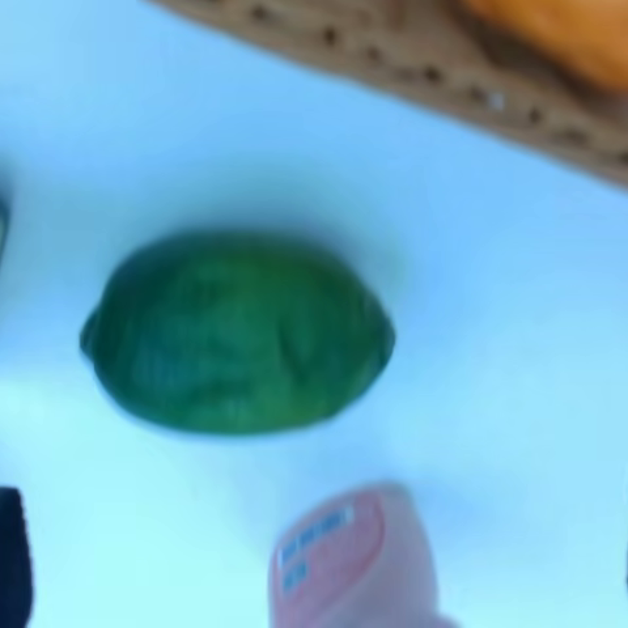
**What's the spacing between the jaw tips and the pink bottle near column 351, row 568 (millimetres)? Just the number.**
128

